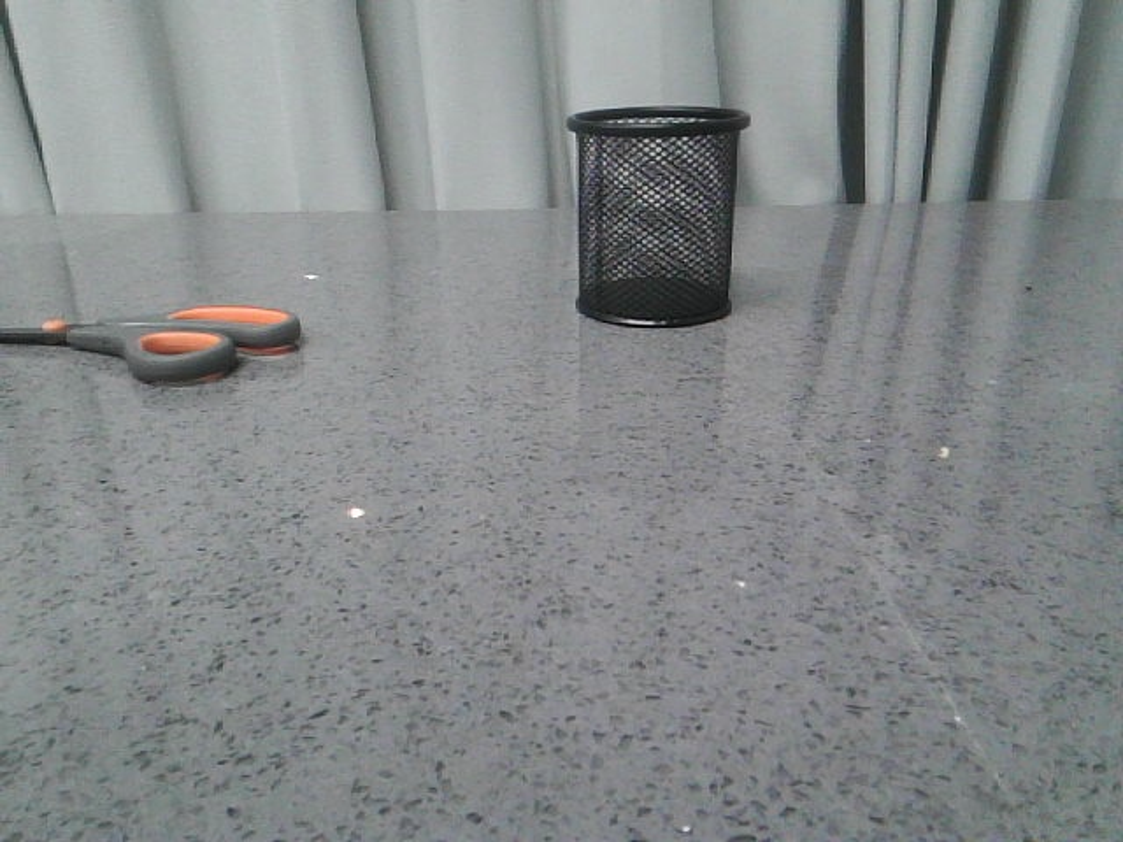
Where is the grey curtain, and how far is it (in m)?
(218, 104), 0.715 m
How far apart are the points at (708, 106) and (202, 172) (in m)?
0.425
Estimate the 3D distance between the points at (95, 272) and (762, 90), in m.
0.571
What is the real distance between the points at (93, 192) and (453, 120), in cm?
29.5
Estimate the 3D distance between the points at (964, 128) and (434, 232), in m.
0.450
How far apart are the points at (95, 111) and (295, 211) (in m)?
0.163
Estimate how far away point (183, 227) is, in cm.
70.9
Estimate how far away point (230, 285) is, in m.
0.774
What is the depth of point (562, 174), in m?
0.750
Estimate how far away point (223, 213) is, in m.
0.743
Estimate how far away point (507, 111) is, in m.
0.678
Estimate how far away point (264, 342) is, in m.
0.389
